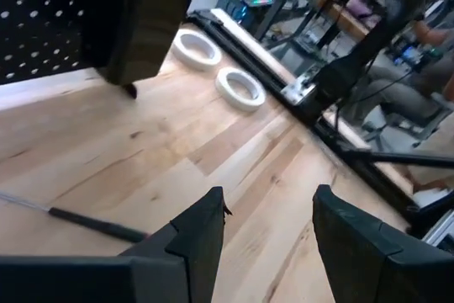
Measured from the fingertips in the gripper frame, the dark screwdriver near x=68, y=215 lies 0.196 m to the left, 0.102 m down and 0.147 m forward.
